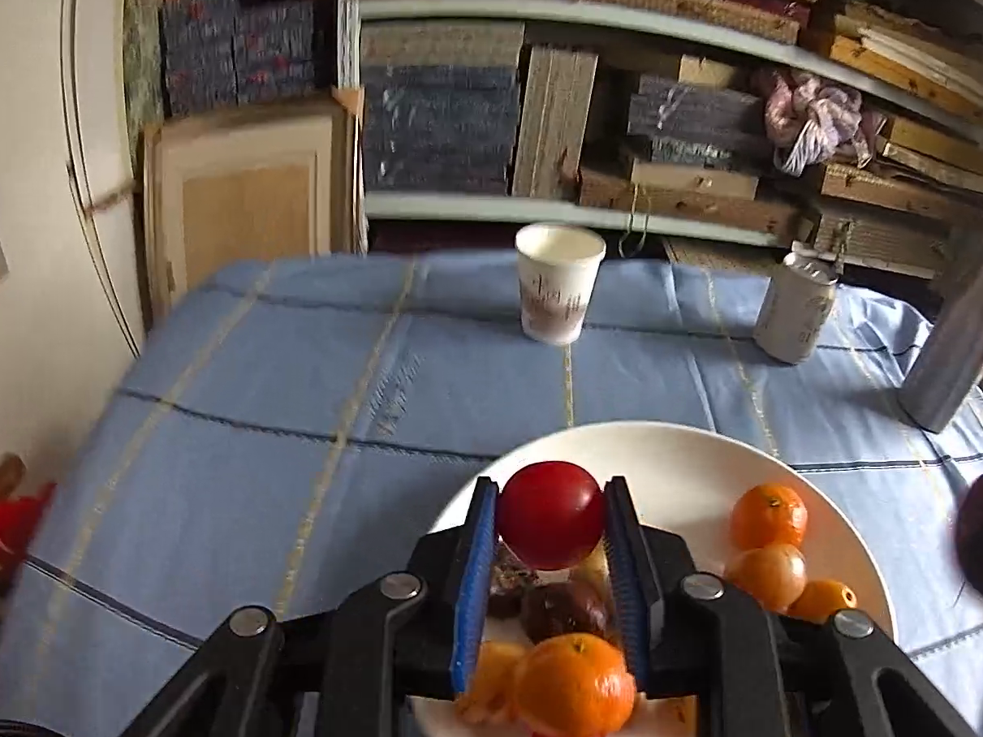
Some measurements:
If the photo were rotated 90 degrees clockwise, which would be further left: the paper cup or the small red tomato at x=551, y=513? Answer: The small red tomato.
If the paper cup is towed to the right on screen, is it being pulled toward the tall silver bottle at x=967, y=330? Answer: Yes.
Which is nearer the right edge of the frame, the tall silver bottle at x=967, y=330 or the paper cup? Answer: The tall silver bottle.
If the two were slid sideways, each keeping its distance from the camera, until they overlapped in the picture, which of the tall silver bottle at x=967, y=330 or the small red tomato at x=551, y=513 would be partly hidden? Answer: The tall silver bottle.
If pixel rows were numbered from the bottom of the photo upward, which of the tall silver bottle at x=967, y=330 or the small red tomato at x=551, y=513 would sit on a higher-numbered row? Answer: The tall silver bottle.
